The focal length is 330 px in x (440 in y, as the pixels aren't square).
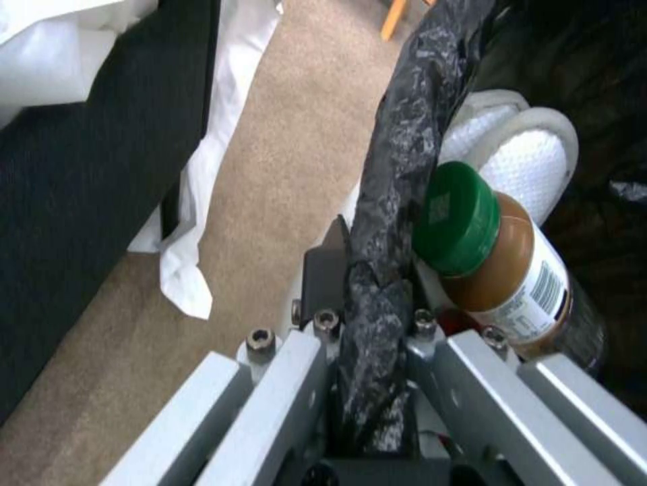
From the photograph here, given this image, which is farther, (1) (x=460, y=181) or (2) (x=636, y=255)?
(2) (x=636, y=255)

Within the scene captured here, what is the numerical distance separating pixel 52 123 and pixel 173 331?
32.6 centimetres

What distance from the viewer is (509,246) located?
6.16 inches

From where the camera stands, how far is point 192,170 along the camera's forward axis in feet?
1.279

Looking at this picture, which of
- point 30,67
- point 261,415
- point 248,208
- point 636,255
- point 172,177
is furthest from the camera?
point 248,208

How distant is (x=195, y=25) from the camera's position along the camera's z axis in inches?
9.83

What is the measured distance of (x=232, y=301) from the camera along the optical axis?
0.495 metres

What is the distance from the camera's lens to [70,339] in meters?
0.401

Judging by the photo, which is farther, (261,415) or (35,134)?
(35,134)

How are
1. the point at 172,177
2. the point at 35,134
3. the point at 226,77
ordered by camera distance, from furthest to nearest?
the point at 226,77, the point at 172,177, the point at 35,134

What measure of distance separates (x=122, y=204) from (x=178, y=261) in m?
0.176

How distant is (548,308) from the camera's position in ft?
0.551

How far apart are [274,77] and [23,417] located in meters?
0.581

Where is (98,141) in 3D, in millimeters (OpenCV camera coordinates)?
(-133, -45, 195)

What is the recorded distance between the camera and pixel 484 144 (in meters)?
0.176

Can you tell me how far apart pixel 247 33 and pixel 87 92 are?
0.229m

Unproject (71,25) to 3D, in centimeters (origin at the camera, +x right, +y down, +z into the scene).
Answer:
(-10.2, -6.6, 13.3)

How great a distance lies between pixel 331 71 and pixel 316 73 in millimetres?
47

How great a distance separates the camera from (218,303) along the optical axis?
0.485 metres

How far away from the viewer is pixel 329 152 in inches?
27.21

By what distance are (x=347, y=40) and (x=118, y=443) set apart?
2.645 ft

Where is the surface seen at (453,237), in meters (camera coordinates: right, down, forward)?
(0.061, -0.002, 0.153)
